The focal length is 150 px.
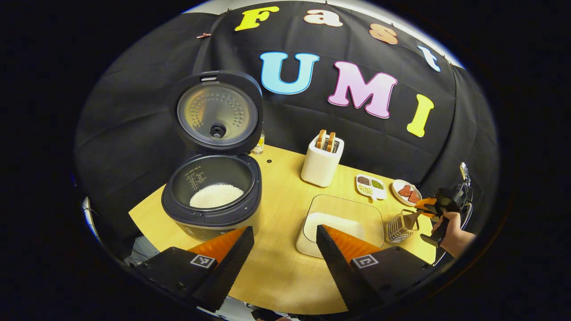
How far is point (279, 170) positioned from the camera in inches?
24.47

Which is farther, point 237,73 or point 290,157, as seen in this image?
point 290,157

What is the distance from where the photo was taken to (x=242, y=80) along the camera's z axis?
214mm

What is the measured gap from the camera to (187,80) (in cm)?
18.4

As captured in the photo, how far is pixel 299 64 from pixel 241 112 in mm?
560

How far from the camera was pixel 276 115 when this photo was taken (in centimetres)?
74.0

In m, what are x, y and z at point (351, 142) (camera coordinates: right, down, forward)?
(0.353, -0.130, 0.710)

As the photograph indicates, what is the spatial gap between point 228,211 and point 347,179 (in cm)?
55.4

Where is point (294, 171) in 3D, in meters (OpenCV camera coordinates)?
(0.037, 0.037, 0.632)

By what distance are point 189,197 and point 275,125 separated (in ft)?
1.98

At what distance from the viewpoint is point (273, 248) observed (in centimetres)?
30.9

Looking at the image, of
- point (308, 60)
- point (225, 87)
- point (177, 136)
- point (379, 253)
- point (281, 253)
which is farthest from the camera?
point (177, 136)

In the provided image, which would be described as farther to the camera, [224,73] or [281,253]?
[281,253]

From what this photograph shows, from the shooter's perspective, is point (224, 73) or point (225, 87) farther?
point (225, 87)

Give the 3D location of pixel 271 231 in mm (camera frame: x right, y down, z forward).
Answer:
(-40, 214, 358)

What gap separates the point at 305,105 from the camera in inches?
26.86

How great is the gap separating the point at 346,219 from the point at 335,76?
726 millimetres

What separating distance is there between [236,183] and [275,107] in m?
0.53

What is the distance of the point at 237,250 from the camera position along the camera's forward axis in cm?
9.0

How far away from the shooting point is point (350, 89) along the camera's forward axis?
57.8cm

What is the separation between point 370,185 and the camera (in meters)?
0.58

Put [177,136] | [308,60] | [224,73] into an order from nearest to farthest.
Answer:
[224,73] < [308,60] < [177,136]

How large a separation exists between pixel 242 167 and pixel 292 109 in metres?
0.51
